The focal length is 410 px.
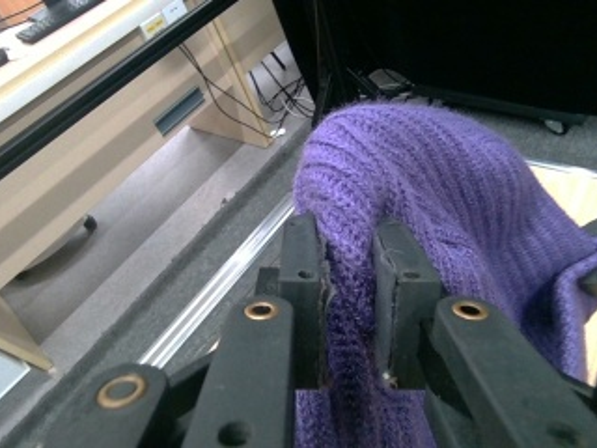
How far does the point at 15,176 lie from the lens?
1088mm

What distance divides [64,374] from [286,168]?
40.49 inches

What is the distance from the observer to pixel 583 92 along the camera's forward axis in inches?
46.30

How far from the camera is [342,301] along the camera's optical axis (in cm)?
9.3

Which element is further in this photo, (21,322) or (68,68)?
(21,322)

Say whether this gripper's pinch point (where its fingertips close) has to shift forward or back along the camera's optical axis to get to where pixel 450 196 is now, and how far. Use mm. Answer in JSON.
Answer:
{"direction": "forward", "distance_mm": 30}

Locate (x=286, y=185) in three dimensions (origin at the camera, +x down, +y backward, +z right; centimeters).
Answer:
(-14.5, -153.5, -4.6)

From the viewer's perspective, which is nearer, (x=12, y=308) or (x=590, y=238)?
(x=590, y=238)

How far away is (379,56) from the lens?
158.6cm

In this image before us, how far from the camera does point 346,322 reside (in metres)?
0.09

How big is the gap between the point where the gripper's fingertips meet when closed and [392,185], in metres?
0.03

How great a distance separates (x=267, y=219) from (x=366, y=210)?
53.09 inches

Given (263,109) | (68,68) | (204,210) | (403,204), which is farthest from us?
(263,109)

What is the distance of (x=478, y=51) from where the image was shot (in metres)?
1.29

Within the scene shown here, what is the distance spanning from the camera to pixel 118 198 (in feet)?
5.86

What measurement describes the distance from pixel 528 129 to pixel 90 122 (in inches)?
55.29

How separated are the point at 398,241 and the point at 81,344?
58.32 inches

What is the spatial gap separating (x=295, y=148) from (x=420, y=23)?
63.9 centimetres

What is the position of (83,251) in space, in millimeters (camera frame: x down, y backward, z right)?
(109, -1625, -871)

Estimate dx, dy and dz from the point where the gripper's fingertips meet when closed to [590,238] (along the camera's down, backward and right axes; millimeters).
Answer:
(0, -86, 134)

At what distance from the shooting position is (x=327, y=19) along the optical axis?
127.7cm

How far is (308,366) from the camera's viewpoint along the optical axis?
8.1cm

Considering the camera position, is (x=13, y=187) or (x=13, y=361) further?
(x=13, y=361)

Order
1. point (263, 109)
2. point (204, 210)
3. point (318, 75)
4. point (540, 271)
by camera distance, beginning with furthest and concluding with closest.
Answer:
point (263, 109)
point (204, 210)
point (318, 75)
point (540, 271)

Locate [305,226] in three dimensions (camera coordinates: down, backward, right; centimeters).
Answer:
(0.1, -9.7, 0.2)

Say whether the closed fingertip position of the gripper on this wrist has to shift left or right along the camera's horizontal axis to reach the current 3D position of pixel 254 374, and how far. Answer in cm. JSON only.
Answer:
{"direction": "left", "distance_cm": 1.7}

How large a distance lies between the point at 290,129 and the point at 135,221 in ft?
2.47
